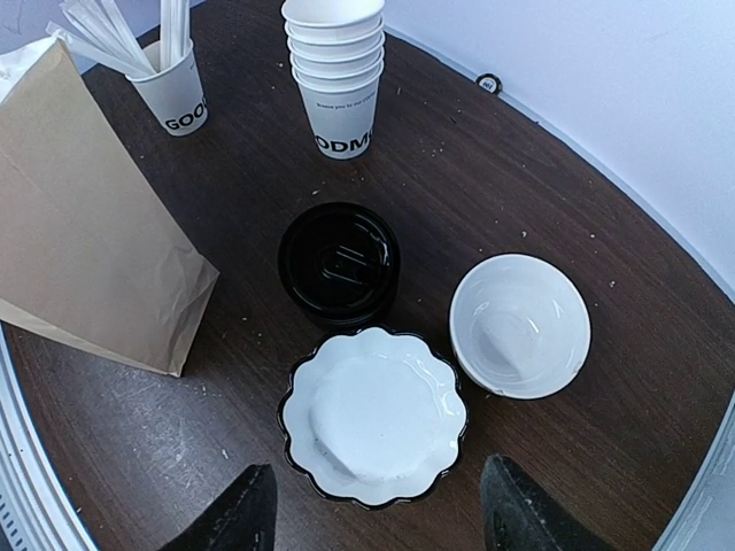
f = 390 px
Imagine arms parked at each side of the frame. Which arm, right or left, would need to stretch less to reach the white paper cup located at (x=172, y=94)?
Left
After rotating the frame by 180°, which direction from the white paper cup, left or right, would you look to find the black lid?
Left
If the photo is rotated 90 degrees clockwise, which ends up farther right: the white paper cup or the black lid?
The white paper cup
